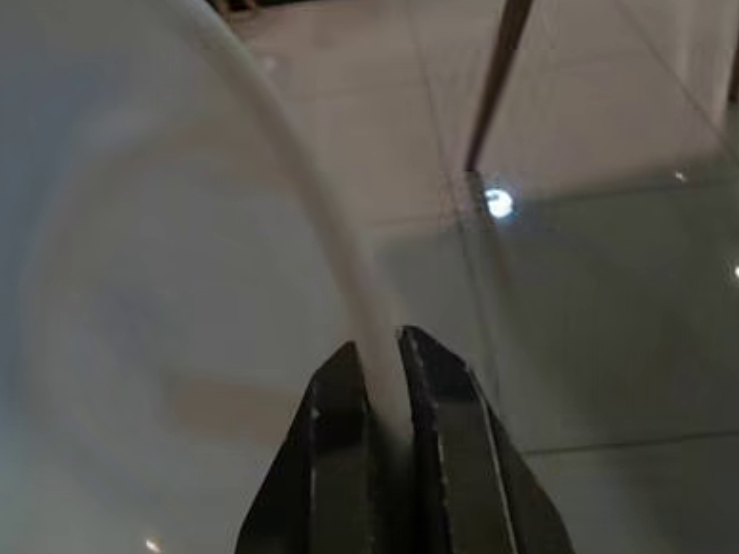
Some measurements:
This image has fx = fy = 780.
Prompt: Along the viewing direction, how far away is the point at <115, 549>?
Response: The distance from the camera to the point at <115, 549> is 14.9 centimetres.

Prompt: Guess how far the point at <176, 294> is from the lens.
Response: Looking through the camera, the point at <176, 294> is about 12.8 centimetres away.

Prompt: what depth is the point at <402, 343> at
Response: The point at <402, 343> sits 8.9 centimetres from the camera.

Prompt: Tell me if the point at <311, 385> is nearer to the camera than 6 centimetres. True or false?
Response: false

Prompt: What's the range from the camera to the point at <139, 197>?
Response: The camera sees the point at <139, 197> at a depth of 12.4 centimetres.

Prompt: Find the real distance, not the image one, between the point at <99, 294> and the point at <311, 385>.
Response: Straight-line distance, the point at <99, 294> to the point at <311, 385>: 6.9 centimetres.

